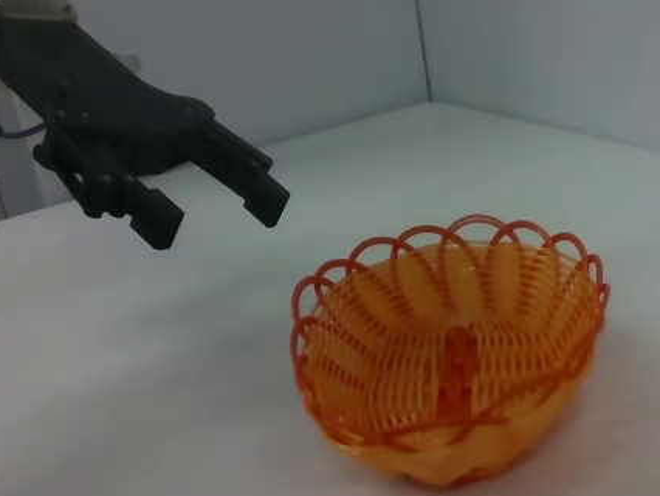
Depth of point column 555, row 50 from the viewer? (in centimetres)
Around 74.0 centimetres.
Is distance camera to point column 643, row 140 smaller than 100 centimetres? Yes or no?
Yes.
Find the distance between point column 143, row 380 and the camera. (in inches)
Around 19.1 inches.
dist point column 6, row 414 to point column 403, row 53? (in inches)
Around 22.9 inches.
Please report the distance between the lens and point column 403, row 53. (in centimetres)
Around 93.7 centimetres.
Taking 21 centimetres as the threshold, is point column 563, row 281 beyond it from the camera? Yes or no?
Yes.
